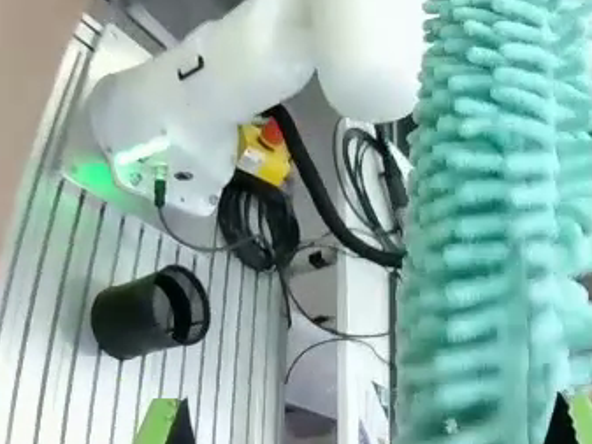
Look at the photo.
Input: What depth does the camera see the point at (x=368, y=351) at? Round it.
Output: In camera coordinates, the point at (x=368, y=351) has a depth of 89 centimetres.
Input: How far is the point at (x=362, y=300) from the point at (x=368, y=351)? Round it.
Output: The estimated distance from the point at (x=368, y=351) to the point at (x=362, y=300) is 8 centimetres.
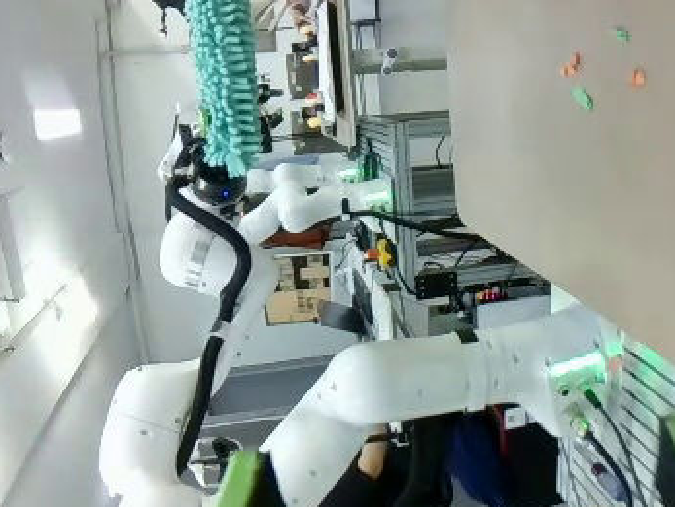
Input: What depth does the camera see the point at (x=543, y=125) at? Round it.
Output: In camera coordinates, the point at (x=543, y=125) has a depth of 72 centimetres.
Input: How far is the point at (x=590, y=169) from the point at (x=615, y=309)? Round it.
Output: The estimated distance from the point at (x=615, y=309) to the point at (x=590, y=169) is 13 centimetres.
